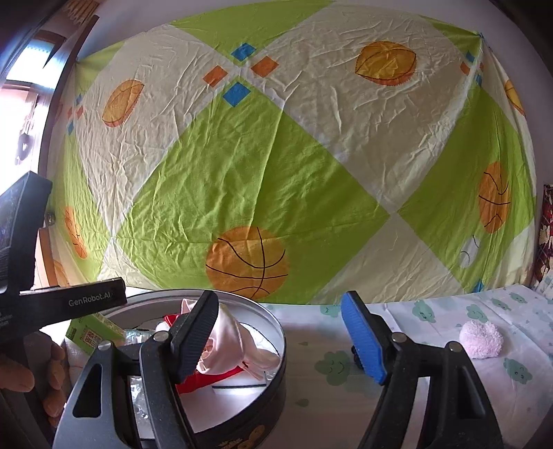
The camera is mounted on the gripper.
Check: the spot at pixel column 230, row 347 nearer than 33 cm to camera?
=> Yep.
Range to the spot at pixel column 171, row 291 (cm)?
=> 30.1
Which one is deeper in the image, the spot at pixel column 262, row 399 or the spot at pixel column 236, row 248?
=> spot at pixel column 236, row 248
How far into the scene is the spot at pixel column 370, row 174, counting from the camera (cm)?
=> 30.1
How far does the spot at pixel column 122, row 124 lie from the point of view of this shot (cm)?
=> 31.9
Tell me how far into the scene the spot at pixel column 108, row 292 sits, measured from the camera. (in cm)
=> 12.0
